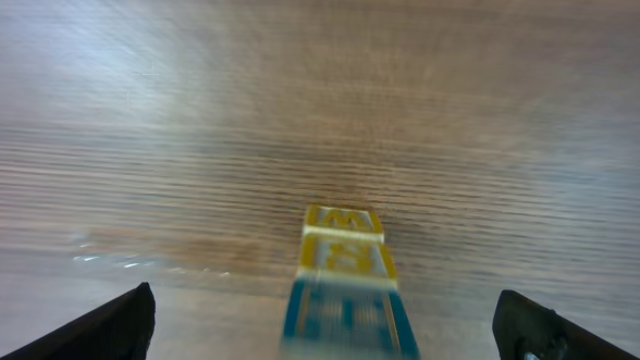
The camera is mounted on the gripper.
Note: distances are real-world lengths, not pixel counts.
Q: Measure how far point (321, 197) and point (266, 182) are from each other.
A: 26 mm
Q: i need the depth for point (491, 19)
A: 139 mm
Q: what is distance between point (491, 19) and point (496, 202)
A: 77 mm
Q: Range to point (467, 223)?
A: 158 mm
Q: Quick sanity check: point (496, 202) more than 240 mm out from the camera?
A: no
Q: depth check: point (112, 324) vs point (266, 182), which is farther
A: point (266, 182)
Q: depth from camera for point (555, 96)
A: 144 mm
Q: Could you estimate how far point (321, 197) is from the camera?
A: 158 mm
